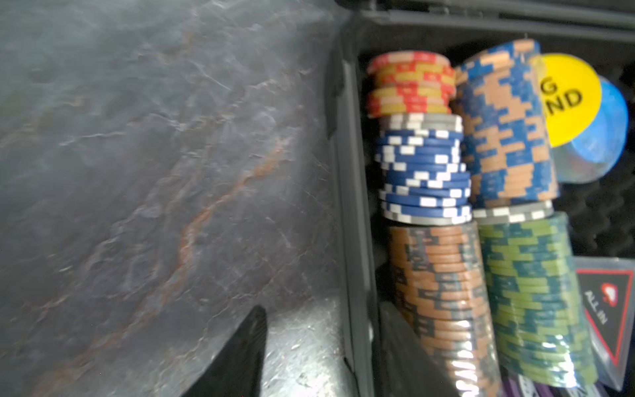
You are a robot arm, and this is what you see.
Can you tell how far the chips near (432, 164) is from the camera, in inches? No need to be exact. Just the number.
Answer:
4
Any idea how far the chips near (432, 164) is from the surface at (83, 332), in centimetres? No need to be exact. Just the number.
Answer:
18
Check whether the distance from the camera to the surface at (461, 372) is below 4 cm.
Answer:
No.
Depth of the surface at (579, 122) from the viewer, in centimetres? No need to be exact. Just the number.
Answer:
13
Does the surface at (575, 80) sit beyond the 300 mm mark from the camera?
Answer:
No.
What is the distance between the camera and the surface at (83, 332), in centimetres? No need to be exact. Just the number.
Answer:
11
